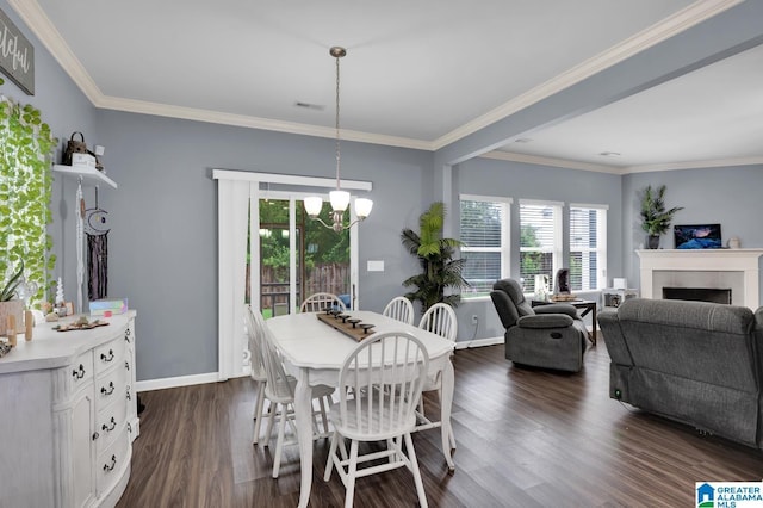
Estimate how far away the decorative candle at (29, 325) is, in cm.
187.5
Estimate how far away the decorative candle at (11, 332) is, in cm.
175.0
